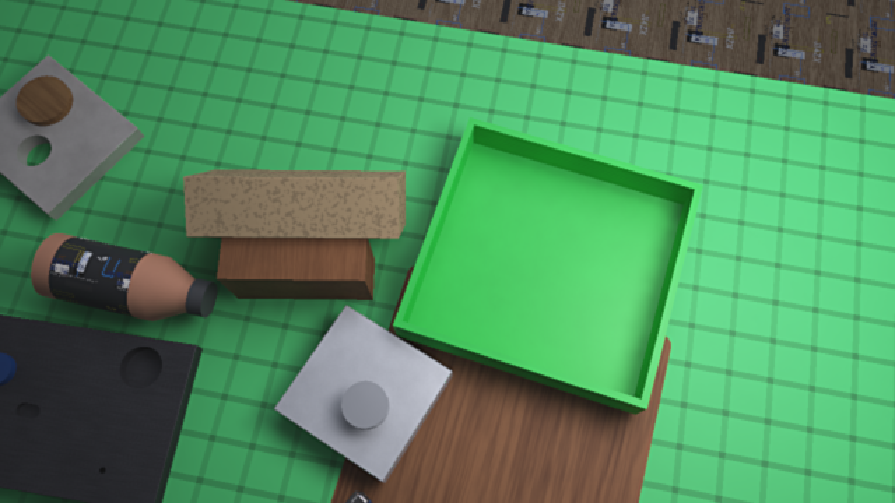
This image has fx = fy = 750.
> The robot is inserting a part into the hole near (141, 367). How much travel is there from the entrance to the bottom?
~1.2 cm
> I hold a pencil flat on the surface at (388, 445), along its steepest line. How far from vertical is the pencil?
~90 degrees
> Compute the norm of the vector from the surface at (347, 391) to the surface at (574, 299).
~20.3 cm
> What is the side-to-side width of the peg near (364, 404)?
~3.6 cm
